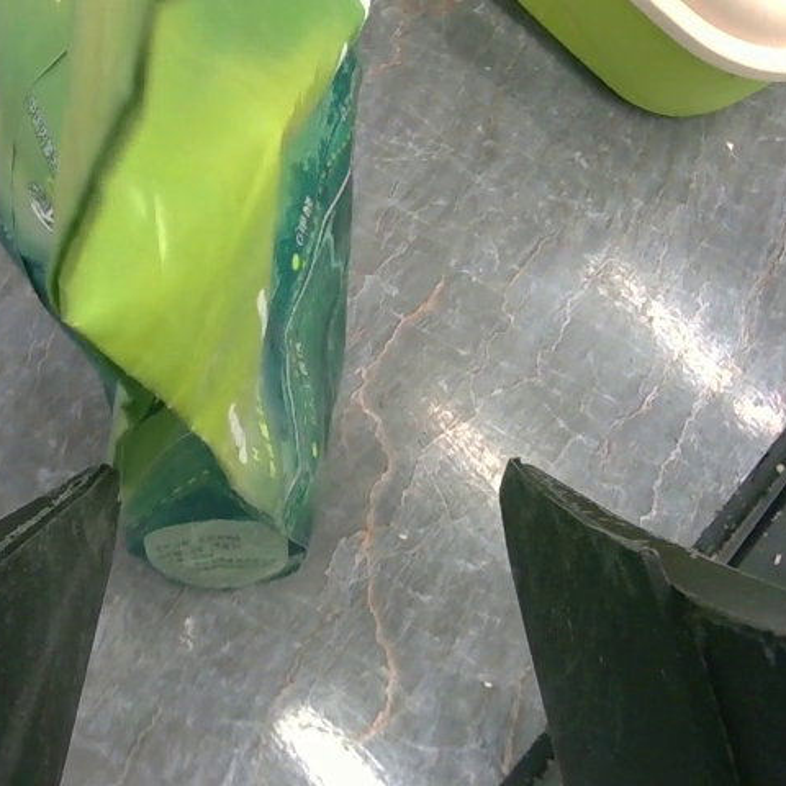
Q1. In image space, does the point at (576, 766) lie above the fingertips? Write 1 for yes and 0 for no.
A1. 0

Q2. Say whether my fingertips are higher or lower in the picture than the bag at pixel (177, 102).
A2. lower

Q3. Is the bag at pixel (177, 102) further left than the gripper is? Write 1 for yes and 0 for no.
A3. 1

